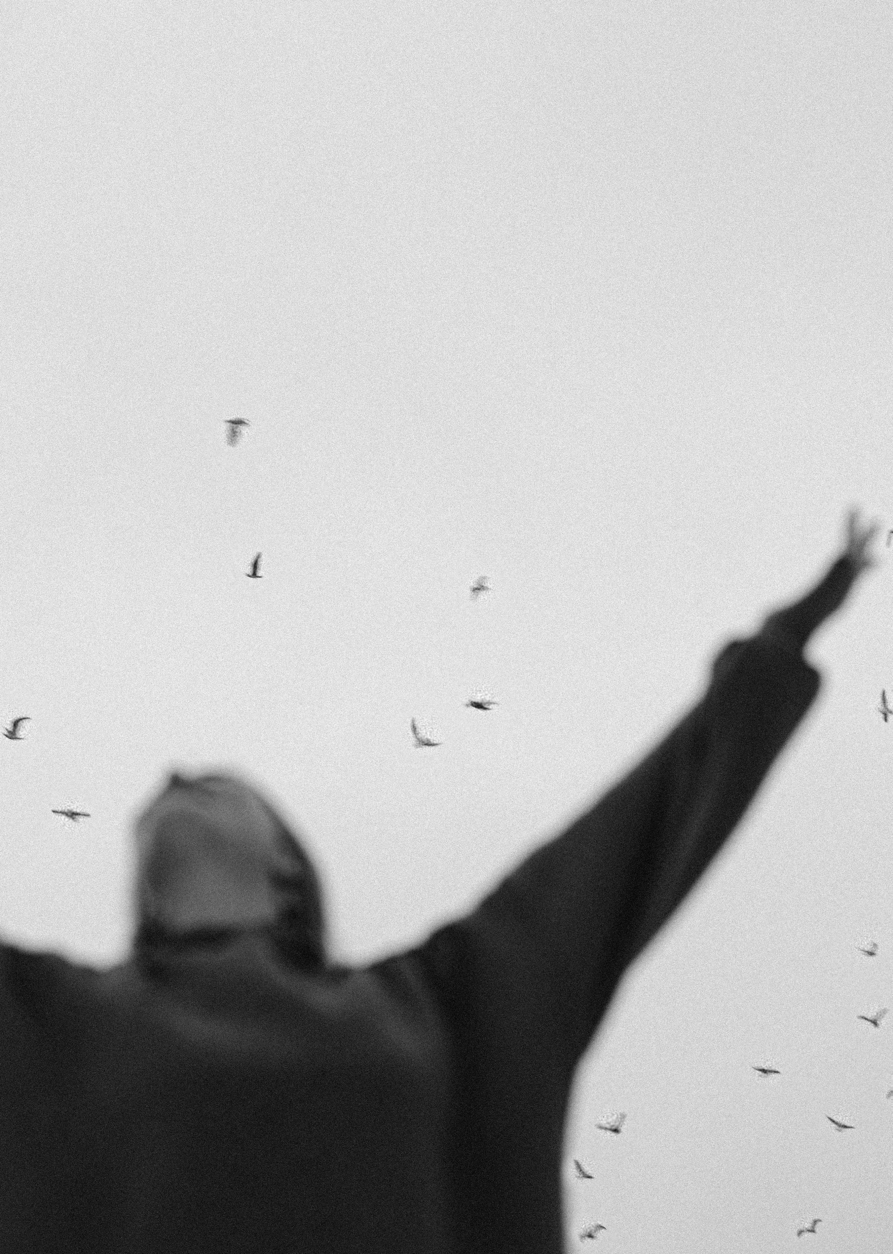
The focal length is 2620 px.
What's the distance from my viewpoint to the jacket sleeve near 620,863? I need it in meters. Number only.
2.61
